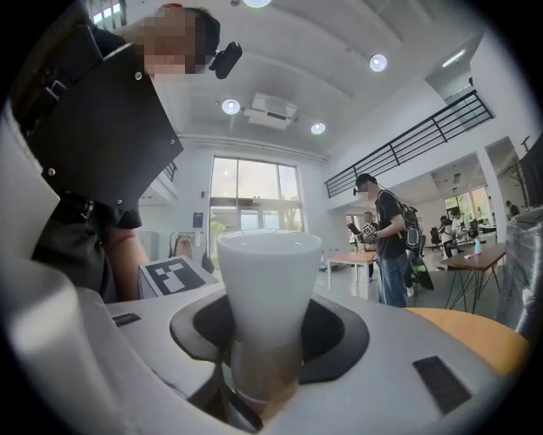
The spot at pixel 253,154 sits 17.9 ft from the camera.
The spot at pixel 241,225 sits 16.4 ft from the camera.
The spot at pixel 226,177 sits 16.6 ft from the camera.
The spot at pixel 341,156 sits 17.1 ft from the camera.
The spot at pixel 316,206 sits 19.5 ft from the camera.
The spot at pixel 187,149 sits 14.3 ft from the camera.
